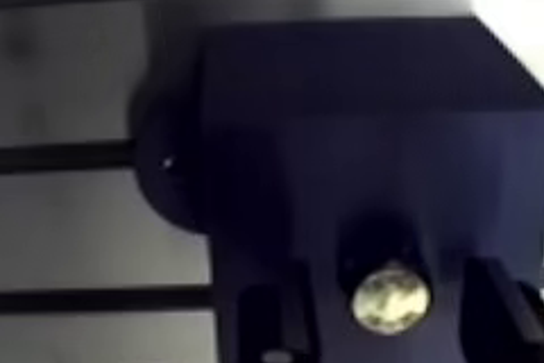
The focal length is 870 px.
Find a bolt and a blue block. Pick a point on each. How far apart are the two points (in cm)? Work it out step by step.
Bolt: pixel (391, 300), depth ≈ 17.9 cm
Blue block: pixel (368, 137), depth ≈ 17.0 cm
Gap in the image plane ≈ 3.4 cm
Depth gap = 17.9 - 17.0 = 0.9 cm
Distance = sqrt(gap in the image plane^2 + depth gap^2) = sqrt(3.4^2 + 0.9^2) = 3.5 cm
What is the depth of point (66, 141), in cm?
24.7
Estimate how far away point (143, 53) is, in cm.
23.5
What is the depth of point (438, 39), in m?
0.208
